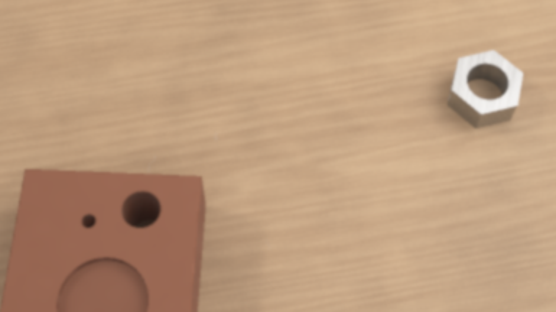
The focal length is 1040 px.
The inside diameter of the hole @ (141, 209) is 1.4 centimeters.
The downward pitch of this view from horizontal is 65 degrees.
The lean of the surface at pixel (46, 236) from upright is 90 degrees.
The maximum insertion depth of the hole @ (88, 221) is 1.0 centimeters.
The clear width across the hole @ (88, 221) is 0.5 centimeters.
